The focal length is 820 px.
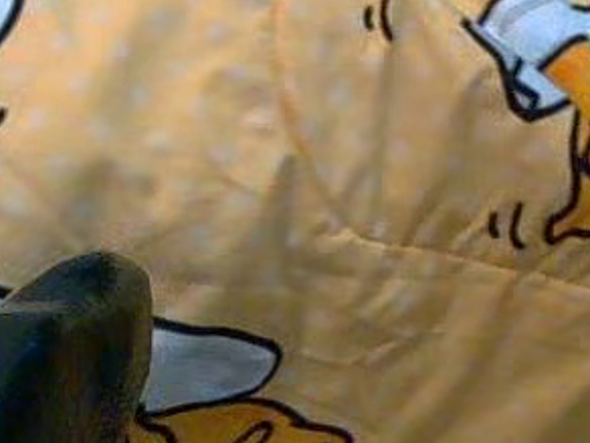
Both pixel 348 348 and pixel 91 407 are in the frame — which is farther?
pixel 348 348

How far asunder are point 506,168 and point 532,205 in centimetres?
2.6

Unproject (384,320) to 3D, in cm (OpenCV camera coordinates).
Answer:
(5.1, 5.6, 45.4)

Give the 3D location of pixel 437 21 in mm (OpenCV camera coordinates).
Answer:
(75, -105, 424)

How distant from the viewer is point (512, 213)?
437mm

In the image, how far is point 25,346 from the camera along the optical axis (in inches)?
2.94

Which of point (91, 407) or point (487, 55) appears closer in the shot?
point (91, 407)

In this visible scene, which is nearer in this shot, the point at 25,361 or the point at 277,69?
the point at 25,361

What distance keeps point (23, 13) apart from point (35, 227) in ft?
0.366

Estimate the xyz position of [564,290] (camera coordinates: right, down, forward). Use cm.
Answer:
(15.4, 4.0, 45.4)

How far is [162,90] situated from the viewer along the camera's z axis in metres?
0.405

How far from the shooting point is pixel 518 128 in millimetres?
422

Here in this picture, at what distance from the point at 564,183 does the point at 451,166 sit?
62mm

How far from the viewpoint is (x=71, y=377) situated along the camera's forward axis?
79 mm

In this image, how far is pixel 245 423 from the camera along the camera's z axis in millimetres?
460

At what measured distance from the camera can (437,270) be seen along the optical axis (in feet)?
1.471

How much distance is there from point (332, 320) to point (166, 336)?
9.1 centimetres

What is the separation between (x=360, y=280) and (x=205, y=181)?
0.334 feet

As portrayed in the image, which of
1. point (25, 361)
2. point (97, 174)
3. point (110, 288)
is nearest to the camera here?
point (25, 361)

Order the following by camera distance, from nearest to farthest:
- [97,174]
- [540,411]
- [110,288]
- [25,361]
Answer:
[25,361]
[110,288]
[97,174]
[540,411]

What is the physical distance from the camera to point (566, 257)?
0.445 meters

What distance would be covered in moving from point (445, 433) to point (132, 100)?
274mm

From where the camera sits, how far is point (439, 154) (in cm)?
42.7
